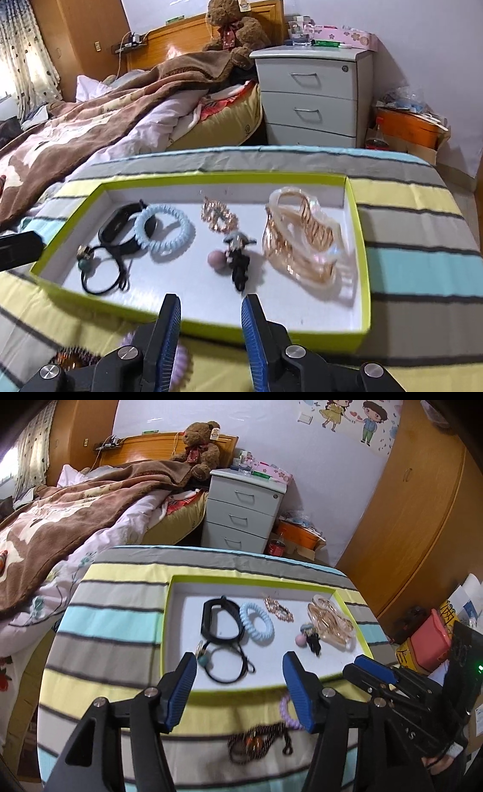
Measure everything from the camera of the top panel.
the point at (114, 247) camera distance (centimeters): 21.6
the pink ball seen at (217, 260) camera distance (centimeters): 19.4
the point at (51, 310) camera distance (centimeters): 17.9
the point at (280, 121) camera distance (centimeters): 103.4
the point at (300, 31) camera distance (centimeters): 100.5
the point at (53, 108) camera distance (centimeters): 175.4
